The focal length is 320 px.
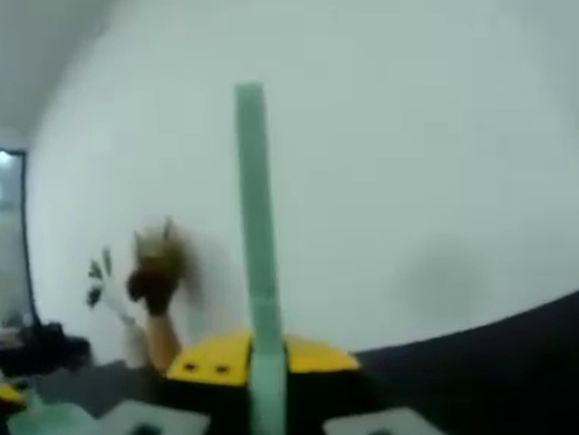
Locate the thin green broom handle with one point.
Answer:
[257,255]

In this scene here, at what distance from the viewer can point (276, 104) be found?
0.648 metres

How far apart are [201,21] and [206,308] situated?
0.820m

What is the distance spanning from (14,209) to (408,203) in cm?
286.0

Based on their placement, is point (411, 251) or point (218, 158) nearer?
point (411, 251)

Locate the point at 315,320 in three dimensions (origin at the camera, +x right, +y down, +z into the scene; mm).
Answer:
(55, 209, 616)

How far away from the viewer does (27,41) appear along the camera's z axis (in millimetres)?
1160

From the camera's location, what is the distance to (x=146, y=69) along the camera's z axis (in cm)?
93.5

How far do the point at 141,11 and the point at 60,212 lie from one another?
1.149 m

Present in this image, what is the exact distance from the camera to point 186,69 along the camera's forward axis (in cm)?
81.1

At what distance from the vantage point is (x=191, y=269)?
80.7cm

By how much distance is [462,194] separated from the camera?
464mm

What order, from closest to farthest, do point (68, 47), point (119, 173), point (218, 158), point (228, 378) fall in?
point (228, 378), point (218, 158), point (119, 173), point (68, 47)

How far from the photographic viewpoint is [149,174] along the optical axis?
35.68 inches

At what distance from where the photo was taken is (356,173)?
0.564 meters

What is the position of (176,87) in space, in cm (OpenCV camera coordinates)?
(-33.6, -38.2, 83.6)

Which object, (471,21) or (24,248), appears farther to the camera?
(24,248)
